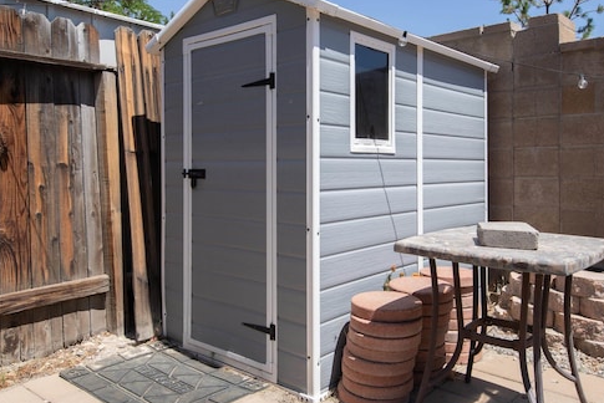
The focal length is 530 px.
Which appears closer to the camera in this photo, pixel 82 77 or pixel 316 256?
pixel 316 256

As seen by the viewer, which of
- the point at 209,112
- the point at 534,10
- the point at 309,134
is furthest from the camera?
the point at 534,10

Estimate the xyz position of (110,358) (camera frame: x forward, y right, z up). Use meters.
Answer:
(3.61, -1.31, -1.08)

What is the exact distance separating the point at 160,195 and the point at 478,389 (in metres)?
2.69

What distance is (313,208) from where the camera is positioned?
297 centimetres

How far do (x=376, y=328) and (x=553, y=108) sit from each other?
8.68 feet

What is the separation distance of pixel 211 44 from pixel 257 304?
1.73 meters

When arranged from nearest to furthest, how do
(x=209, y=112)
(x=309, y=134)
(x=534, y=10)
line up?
(x=309, y=134), (x=209, y=112), (x=534, y=10)

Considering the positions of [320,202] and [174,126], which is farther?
[174,126]

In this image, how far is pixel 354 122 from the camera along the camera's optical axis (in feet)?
10.5

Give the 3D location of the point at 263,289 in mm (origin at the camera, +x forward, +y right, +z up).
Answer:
(3273, -239, -544)

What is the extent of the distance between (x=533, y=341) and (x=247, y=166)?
1.89 metres

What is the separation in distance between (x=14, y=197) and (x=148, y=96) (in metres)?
1.27

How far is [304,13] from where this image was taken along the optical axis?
9.77 ft

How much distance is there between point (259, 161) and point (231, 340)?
120 cm

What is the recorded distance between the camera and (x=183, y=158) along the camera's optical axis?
377cm

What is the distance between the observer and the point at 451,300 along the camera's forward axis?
320 cm

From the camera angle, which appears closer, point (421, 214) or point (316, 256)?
point (316, 256)

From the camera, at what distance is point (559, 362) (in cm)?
355

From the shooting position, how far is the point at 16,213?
346 centimetres

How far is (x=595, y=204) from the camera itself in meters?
4.15

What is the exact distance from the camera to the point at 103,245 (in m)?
3.94

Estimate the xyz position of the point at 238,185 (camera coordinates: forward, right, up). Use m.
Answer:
(3.40, -0.40, 0.10)
